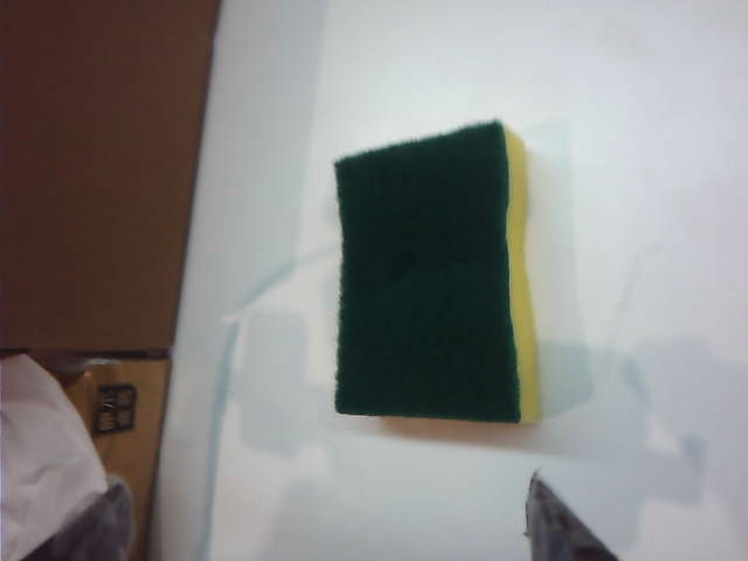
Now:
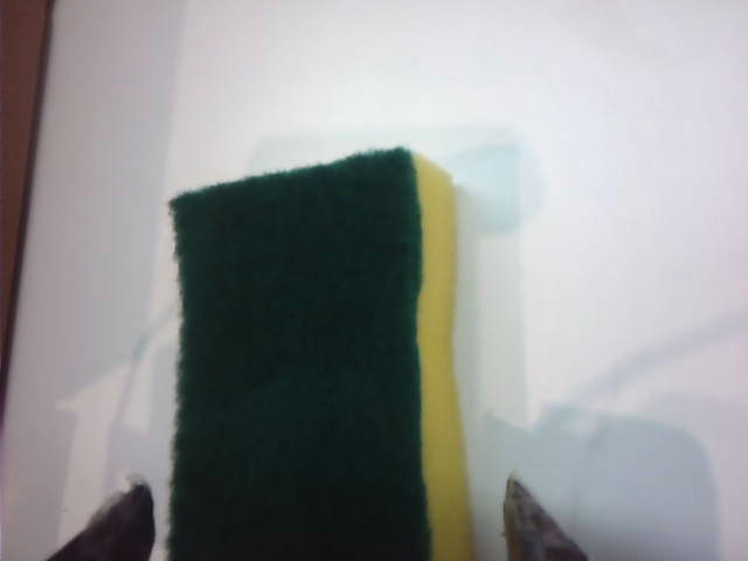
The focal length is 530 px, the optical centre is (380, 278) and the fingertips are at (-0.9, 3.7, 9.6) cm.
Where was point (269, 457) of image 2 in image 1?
[405, 321]
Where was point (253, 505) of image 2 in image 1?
[394, 351]
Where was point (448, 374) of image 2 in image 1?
[522, 267]
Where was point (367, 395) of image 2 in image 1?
[472, 275]
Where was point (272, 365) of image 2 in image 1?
[406, 263]
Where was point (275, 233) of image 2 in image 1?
[408, 179]
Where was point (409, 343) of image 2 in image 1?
[501, 239]
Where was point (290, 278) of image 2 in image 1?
[418, 207]
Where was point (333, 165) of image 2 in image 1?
[449, 133]
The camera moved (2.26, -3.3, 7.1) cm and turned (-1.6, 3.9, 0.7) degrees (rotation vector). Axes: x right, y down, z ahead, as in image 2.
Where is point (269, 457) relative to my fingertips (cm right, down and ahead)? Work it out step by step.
Same point in image 1: (405, 321)
Lens distortion: small
Corrected for the turn = (405, 321) rotated by (1.6, -3.9, -0.7) degrees = (369, 306)
Shift in y = 306 - 457 = -151 px
Pixels from centre = 306 - 278 = 28 px
Depth = (focal length * move down - pixels from centre * move ahead) / shift = (530 * (-3.3) - 28 * 7.1) / (-151) = (-1749 - 198.8) / (-151) = -1947.8 / (-151) = 12.9 cm
Right of the camera = (x - centre x) * depth / focal length = (269 - 380) * 12.9 / 530 = -2.7 cm
Down from the camera = (y - centre y) * depth / focal length = (457 - 278) * 12.9 / 530 = 4.4 cm
Offset = (right, down, depth) - fingertips = (-2.7, 4.4, 12.9) - (-0.9, 3.7, 9.6) = (-1.8, 0.7, 3.3) cm
Would closing now pinch that exact spot? no
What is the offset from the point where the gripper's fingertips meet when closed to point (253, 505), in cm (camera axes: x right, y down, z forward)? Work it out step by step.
Same point in image 1: (394, 351)
Lens distortion: small
Corrected for the turn = (394, 351) rotated by (1.6, -3.9, -0.7) degrees = (359, 336)
Shift in y = 336 - 505 = -169 px
Pixels from centre = 336 - 278 = 58 px
Depth = (focal length * move down - pixels from centre * move ahead) / shift = (530 * (-3.3) - 58 * 7.1) / (-169) = (-1749 - 411.8) / (-169) = -2160.8 / (-169) = 12.8 cm
Right of the camera = (x - centre x) * depth / focal length = (253 - 380) * 12.8 / 530 = -3.1 cm
Down from the camera = (y - centre y) * depth / focal length = (505 - 278) * 12.8 / 530 = 5.5 cm
Offset = (right, down, depth) - fingertips = (-3.1, 5.5, 12.8) - (-0.9, 3.7, 9.6) = (-2.2, 1.8, 3.2) cm
Would closing now pinch that exact spot? no
